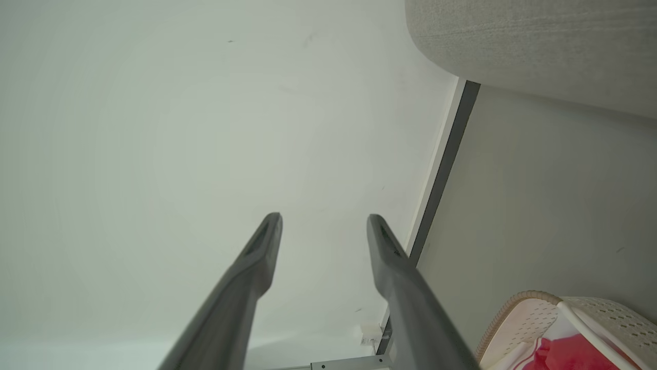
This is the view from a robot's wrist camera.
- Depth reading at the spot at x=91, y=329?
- 78.2 centimeters
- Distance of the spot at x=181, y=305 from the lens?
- 80.0 centimeters
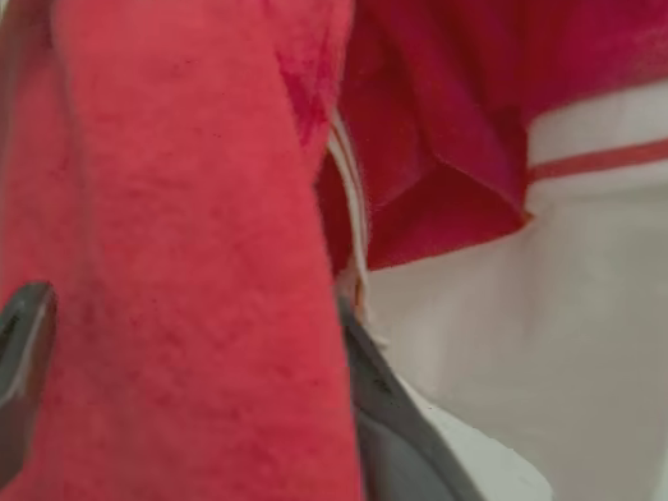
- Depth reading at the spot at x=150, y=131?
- 9.2 centimeters
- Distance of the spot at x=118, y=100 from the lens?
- 9.4 centimeters
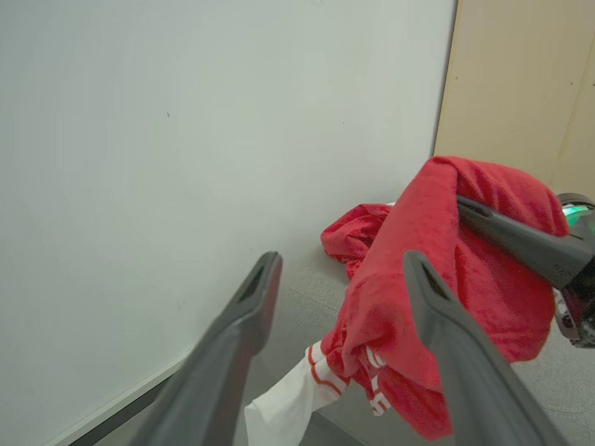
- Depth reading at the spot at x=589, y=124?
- 98.0 centimeters
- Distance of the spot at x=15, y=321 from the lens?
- 45.9 centimeters
